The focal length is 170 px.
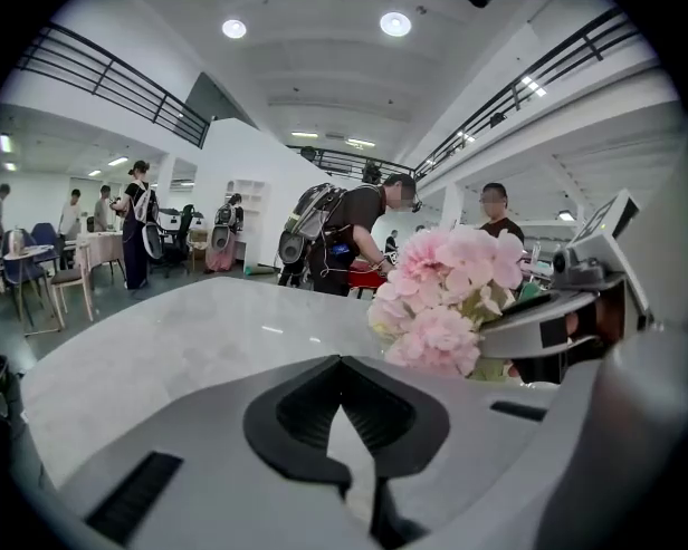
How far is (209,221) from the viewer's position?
3.10m

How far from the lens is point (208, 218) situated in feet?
10.14

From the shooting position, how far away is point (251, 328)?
0.31 m

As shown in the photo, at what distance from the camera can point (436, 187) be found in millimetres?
3024

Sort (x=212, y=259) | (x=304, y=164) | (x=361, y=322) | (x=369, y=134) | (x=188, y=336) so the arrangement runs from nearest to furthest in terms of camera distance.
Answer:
(x=188, y=336)
(x=361, y=322)
(x=212, y=259)
(x=304, y=164)
(x=369, y=134)

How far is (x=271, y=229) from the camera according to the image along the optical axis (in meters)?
3.38

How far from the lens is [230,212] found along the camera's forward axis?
2.57 meters

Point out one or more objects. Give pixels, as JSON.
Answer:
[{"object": "flowers", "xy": [448, 295]}]

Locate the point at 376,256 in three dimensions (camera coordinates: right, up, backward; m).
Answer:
(0.188, 0.109, -0.947)

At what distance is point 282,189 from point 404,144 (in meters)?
5.88

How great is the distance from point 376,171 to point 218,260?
490.2 cm

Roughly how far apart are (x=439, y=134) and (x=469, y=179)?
3.65 metres

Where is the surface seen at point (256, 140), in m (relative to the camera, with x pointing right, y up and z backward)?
(-1.955, 3.059, -2.923)

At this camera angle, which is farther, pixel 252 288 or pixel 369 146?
pixel 369 146

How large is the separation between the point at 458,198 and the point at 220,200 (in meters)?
4.77

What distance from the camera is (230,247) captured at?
282.5 centimetres

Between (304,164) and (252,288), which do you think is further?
(304,164)

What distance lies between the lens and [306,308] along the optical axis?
461 mm
